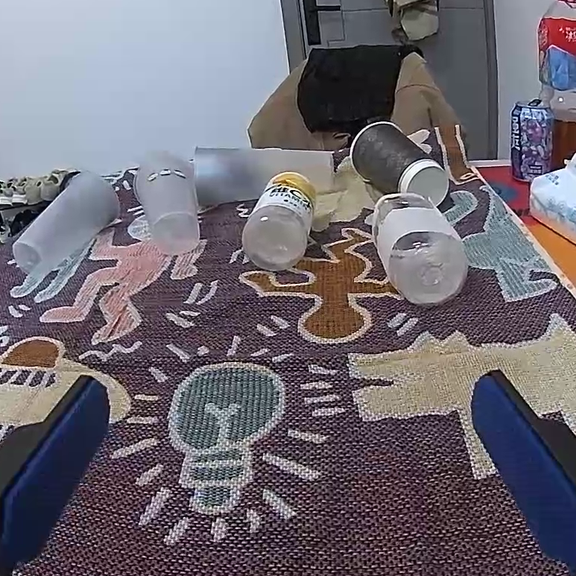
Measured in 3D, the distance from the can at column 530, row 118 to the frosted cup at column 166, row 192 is 0.50 m.
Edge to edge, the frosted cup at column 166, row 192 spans 0.07 m.
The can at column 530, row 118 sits 0.56 m from the camera.
